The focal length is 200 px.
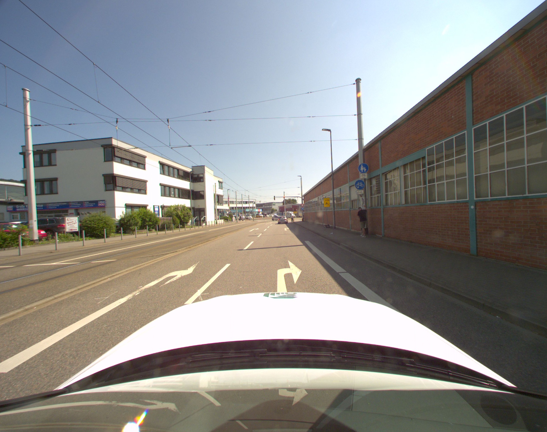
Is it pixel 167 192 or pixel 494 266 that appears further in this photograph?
pixel 167 192

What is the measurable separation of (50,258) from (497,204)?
15.5 metres

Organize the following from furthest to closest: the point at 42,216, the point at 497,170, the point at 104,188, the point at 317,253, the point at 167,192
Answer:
the point at 167,192
the point at 42,216
the point at 104,188
the point at 317,253
the point at 497,170

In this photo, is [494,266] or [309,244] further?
[309,244]

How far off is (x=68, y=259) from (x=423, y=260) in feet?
40.7

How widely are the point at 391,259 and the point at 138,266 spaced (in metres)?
8.00

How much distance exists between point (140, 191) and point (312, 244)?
30571 mm

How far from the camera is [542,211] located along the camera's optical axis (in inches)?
167

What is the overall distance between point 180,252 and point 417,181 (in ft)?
35.0

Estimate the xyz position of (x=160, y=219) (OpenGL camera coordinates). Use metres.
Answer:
(-15.18, -0.59, -26.65)

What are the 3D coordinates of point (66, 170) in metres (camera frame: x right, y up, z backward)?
(-25.75, 5.39, -24.97)

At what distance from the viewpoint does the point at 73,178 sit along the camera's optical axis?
81.5 feet

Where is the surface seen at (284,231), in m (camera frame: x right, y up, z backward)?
(0.70, -1.63, -19.75)

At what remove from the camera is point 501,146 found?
18.3 feet

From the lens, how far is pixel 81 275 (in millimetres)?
5551

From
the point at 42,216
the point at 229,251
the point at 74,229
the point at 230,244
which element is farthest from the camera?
the point at 42,216

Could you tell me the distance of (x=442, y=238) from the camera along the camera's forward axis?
684 centimetres

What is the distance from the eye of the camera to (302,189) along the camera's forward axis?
44.5 metres

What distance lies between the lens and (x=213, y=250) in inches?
378

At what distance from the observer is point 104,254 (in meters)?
8.90

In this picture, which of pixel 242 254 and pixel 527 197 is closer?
pixel 527 197

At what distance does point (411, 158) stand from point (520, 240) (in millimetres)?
4572

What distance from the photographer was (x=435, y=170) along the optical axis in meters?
6.98
